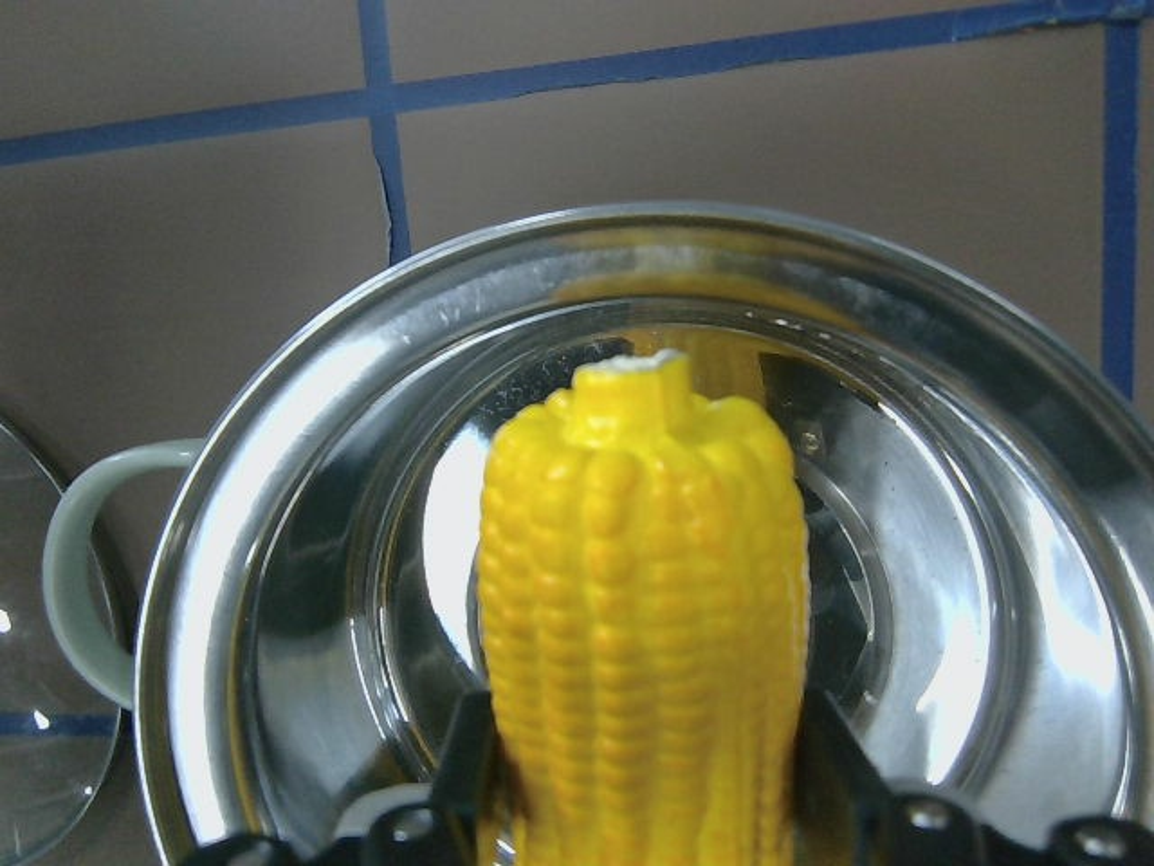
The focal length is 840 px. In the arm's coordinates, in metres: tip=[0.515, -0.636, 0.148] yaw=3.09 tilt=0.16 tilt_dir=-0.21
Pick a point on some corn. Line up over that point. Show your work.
Corn: at (641, 598)
Spot straight below the gripper: (643, 737)
Offset right in the picture ≈ 0.003 m
Offset up in the picture ≈ 0.036 m
Picture right, in the arm's axes = (cos(yaw), sin(yaw)) = (cos(3.09), sin(3.09)) = (-0.999, 0.052)
Picture up, in the arm's axes = (-sin(yaw), cos(yaw)) = (-0.052, -0.999)
Move = offset right × picture right + offset up × picture up = 0.003 × (-0.999, 0.052) + 0.036 × (-0.052, -0.999) = (-0.005, -0.036) m
New position = tip + move = (0.515, -0.636) + (-0.005, -0.036) = (0.510, -0.672) m
Distance to move = √((-0.005)² + (-0.036)²) = 0.036 m
Lined up before moving (within 0.02 m)? 0.036 ≥ 0.02, so no
